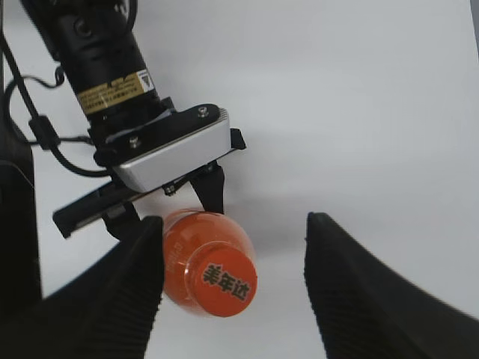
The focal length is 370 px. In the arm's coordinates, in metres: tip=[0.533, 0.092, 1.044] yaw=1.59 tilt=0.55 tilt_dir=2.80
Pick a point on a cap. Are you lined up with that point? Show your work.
Cap: at (226, 279)
Spot straight below the gripper: (201, 222)
Offset right in the picture ≈ 0.004 m
Offset up in the picture ≈ -0.020 m
Picture right, in the arm's axes = (cos(yaw), sin(yaw)) = (cos(1.59), sin(1.59)) = (-0.019, 1.000)
Picture up, in the arm's axes = (-sin(yaw), cos(yaw)) = (-1.000, -0.019)
Move = offset right · picture right + offset up · picture up = 0.004 · (-0.019, 1.000) + (-0.020) · (-1.000, -0.019) = (0.020, 0.004) m
Goal = tip + move = (0.533, 0.092) + (0.020, 0.004) = (0.553, 0.096) m
Length of the move = √(0.020² + 0.004²) = 0.02040 m
Lined up (within 0.02 m)? 0.02040 ≥ 0.02, so no
